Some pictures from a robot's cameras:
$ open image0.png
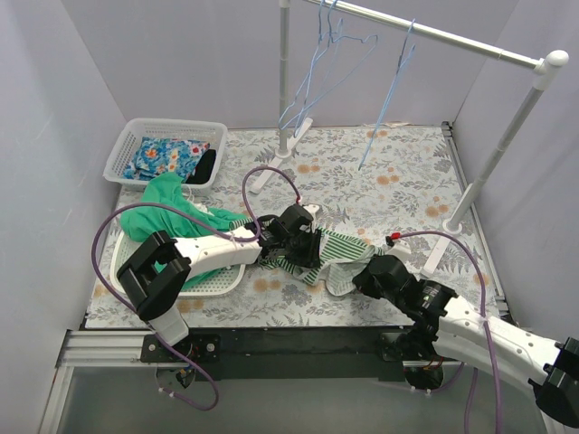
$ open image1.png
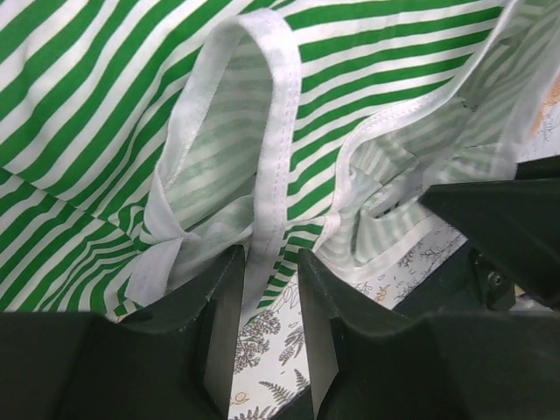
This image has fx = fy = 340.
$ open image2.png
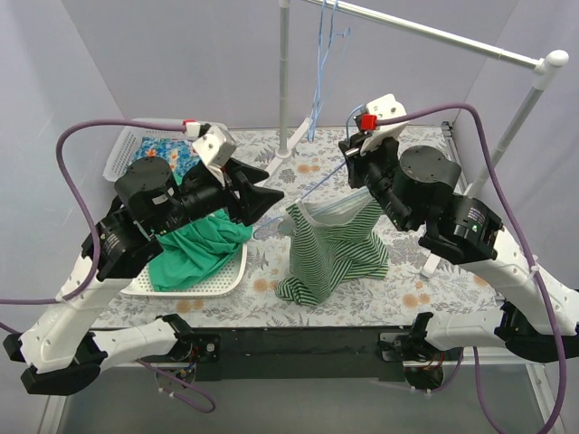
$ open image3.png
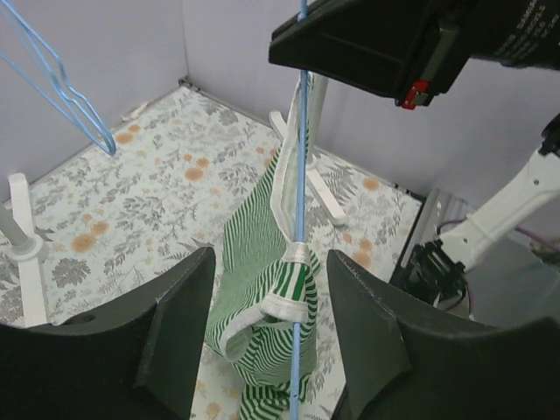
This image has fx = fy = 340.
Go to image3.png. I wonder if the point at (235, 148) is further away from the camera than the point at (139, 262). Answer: Yep.
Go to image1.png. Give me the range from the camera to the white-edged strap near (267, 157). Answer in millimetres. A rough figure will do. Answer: Around 116 mm.
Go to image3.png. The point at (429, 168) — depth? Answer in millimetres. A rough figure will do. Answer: Around 790 mm.
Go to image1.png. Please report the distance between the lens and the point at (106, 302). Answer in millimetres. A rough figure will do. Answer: Around 136 mm.
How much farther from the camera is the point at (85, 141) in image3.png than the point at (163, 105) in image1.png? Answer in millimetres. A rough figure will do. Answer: 667 mm.
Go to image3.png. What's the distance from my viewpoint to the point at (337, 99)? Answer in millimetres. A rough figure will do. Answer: Around 796 mm.
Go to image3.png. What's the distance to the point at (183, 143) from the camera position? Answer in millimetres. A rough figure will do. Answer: Around 822 mm.
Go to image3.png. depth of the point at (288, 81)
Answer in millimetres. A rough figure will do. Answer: Around 833 mm.
